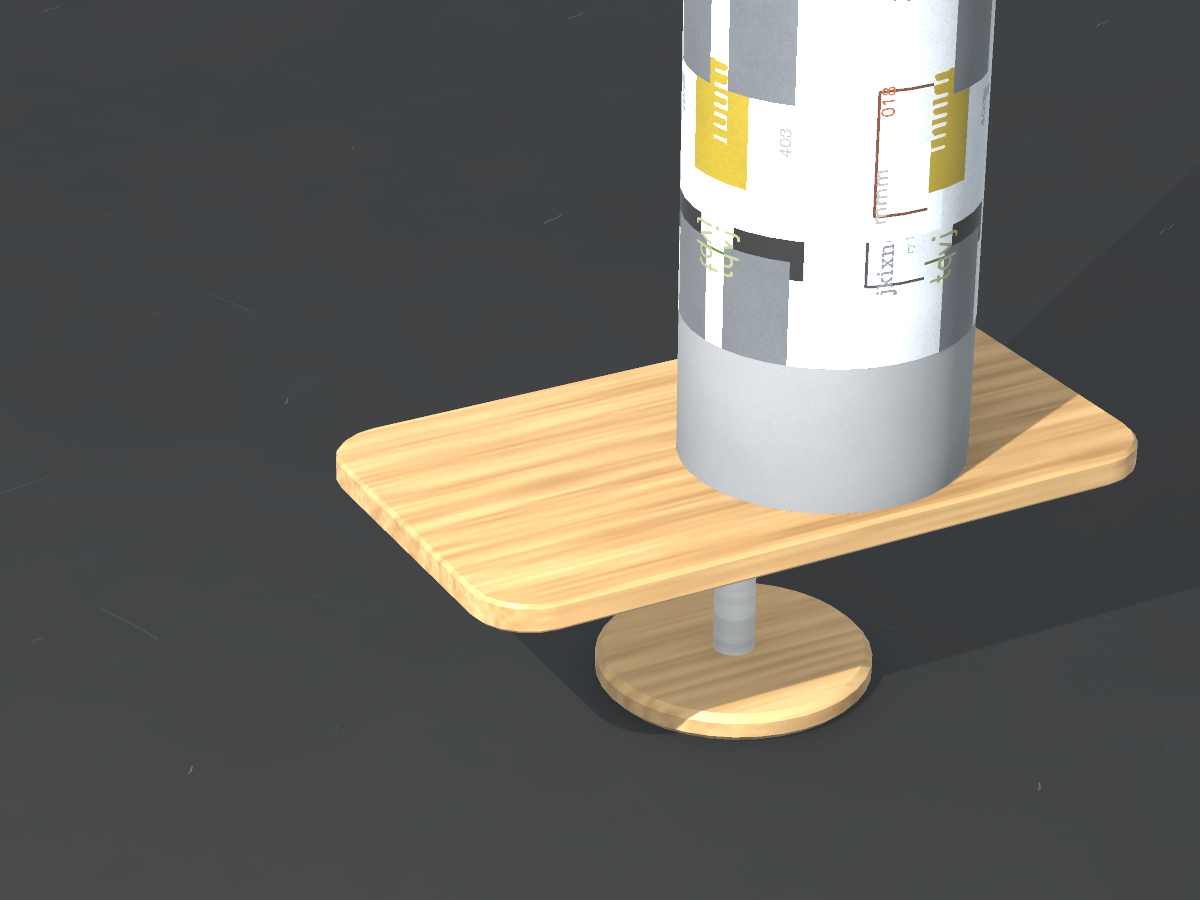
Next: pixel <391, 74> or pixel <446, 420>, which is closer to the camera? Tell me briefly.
Pixel <446, 420> is closer to the camera.
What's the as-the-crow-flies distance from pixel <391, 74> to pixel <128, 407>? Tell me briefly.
The distance is about 30.8 cm.
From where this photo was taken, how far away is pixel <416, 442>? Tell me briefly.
I'd say 86.8 cm.
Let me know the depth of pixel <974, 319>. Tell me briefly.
Roughly 84.0 cm from the viewpoint.
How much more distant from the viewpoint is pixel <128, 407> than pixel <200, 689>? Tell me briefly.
Looks like 15.4 cm.
